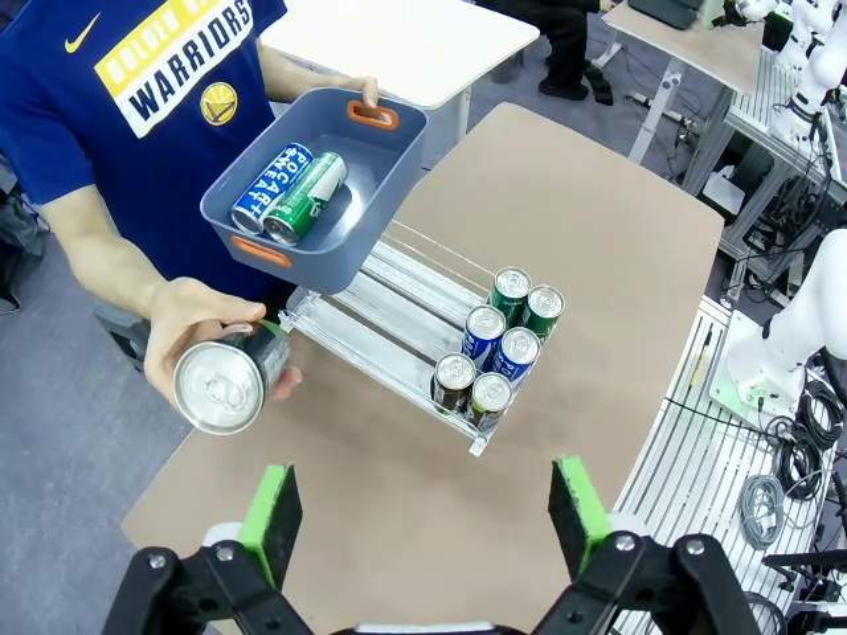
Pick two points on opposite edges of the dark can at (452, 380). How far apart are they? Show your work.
True size ≈ 4.9 cm
Edges: (434, 374), (470, 387)
Size in pixels = √((470 - 434)² + (387 - 374)²) = 38 px
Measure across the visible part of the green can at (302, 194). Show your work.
True size ≈ 4.7 cm
Edges: (293, 186), (321, 211)
Size in pixels = √((321 - 293)² + (211 - 186)²) = 38 px
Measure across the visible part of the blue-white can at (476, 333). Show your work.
True size ≈ 4.6 cm
Edges: (464, 327), (497, 343)
Size in pixels = √((497 - 464)² + (343 - 327)²) = 37 px
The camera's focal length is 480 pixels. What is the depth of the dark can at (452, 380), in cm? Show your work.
Distance from the camera = focal length × true size / size in pixels = 480 × 4.9 / 38 = 61.9 cm
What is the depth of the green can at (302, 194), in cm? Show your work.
Distance from the camera = focal length × true size / size in pixels = 480 × 4.7 / 38 = 59.4 cm
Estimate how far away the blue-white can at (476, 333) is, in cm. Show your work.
Distance from the camera = focal length × true size / size in pixels = 480 × 4.6 / 37 = 59.7 cm
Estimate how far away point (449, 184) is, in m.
0.92
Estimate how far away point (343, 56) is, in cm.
115.8
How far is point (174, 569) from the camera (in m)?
0.09
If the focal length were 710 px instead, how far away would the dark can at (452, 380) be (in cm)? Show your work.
Distance from the camera = focal length × true size / size in pixels = 710 × 4.9 / 38 = 91.6 cm
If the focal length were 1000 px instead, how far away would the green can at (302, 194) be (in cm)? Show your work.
Distance from the camera = focal length × true size / size in pixels = 1000 × 4.7 / 38 = 123.7 cm
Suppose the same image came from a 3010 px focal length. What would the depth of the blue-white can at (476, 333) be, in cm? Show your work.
Distance from the camera = focal length × true size / size in pixels = 3010 × 4.6 / 37 = 374.2 cm
